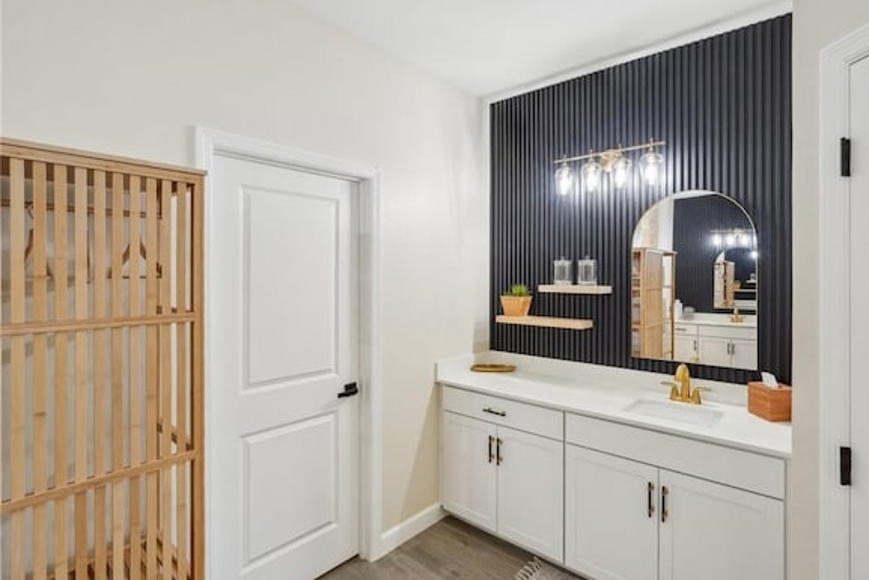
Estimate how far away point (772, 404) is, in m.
1.972
